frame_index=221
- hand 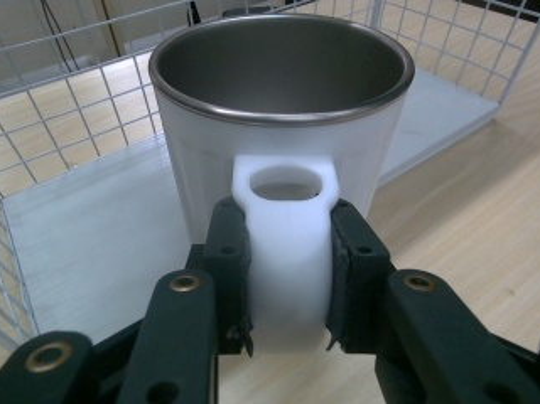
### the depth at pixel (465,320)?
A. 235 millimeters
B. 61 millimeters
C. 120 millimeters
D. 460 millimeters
B

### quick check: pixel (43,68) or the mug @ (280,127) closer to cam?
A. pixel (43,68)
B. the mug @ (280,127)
B

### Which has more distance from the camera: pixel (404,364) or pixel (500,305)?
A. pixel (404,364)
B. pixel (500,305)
B

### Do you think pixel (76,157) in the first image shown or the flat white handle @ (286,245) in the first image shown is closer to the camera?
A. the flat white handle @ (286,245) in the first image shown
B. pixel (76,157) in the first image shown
A

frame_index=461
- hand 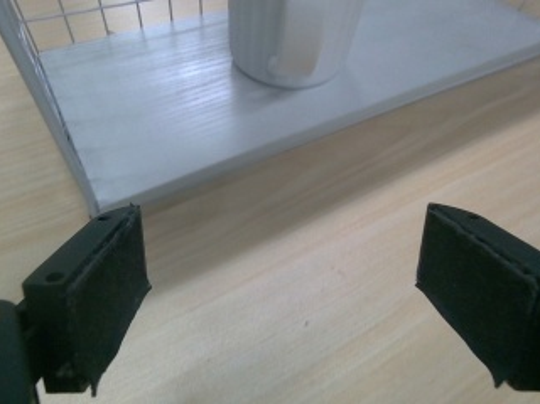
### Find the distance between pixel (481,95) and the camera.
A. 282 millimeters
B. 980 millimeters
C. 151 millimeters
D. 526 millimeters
A

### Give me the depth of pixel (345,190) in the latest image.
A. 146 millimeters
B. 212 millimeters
B

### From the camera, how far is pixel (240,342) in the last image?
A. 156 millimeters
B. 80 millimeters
A

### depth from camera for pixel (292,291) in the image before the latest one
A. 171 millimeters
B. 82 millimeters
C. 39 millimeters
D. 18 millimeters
B

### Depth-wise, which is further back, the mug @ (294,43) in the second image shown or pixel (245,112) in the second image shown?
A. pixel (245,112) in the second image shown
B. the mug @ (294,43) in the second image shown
A

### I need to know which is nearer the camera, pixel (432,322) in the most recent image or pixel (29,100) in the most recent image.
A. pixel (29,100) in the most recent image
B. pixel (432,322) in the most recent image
B

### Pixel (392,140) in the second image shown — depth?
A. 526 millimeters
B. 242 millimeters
B

